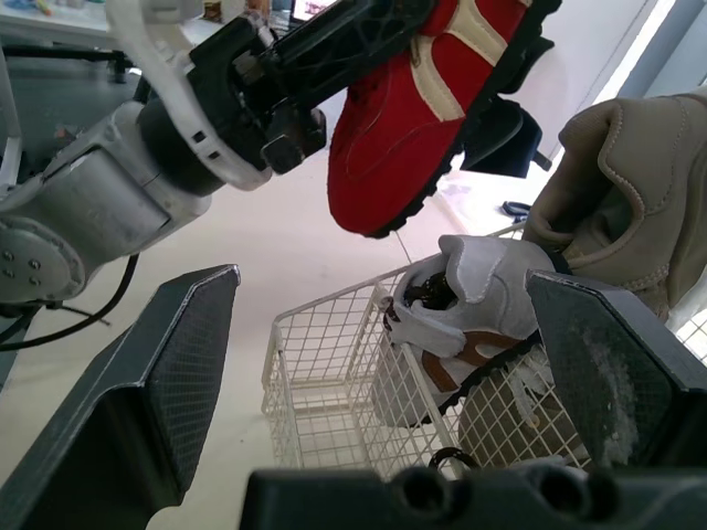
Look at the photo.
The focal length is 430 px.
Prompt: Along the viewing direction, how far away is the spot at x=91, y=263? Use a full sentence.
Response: The estimated depth of the spot at x=91, y=263 from the camera is 20 cm.

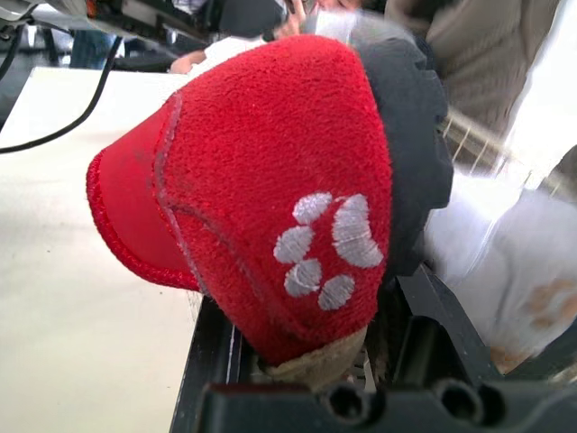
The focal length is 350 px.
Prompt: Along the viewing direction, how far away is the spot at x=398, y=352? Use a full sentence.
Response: The estimated depth of the spot at x=398, y=352 from the camera is 7 cm.

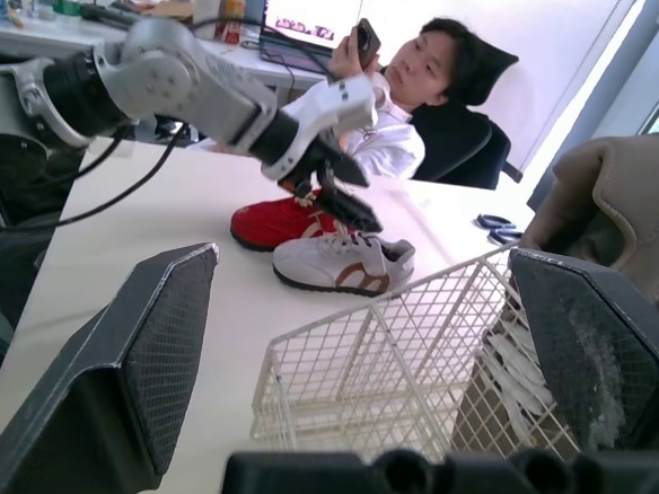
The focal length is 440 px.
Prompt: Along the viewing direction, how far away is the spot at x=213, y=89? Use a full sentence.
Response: The estimated depth of the spot at x=213, y=89 from the camera is 32 cm.

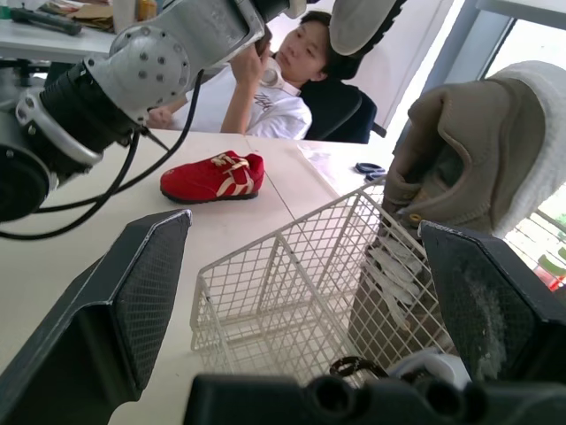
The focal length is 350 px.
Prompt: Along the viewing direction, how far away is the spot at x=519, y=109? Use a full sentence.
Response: The estimated depth of the spot at x=519, y=109 from the camera is 21 cm.

